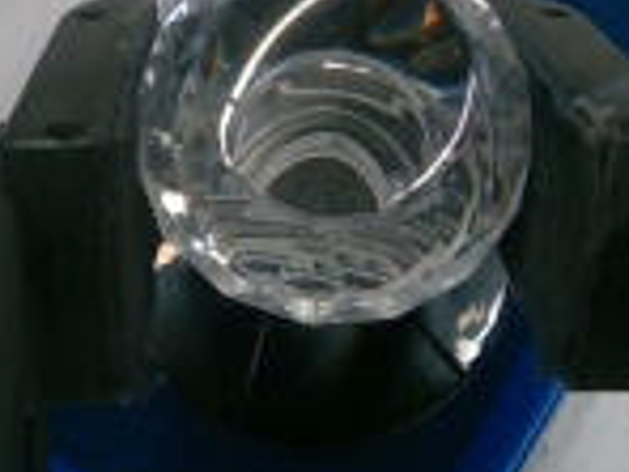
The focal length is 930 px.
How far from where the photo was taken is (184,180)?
8.9cm

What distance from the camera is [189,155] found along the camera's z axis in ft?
0.294

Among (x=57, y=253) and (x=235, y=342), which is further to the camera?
(x=235, y=342)

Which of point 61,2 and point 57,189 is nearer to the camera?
point 57,189

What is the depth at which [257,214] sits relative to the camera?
0.088m

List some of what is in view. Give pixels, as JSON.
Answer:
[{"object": "clear faceted handle", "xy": [333, 129]}]

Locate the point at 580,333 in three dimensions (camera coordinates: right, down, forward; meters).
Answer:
(0.024, 0.009, 0.086)

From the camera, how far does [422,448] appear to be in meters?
0.133

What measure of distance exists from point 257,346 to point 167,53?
0.036 meters

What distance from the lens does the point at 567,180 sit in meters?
0.084

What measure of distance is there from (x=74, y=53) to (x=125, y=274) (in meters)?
0.024

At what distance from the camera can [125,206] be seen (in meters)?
0.083

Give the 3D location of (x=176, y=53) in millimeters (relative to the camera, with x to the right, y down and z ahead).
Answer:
(-14, -18, 90)

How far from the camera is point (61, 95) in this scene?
0.083 m

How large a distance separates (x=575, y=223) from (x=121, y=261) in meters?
0.041

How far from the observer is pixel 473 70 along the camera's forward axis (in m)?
0.090

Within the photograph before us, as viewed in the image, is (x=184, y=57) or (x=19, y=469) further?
(x=184, y=57)
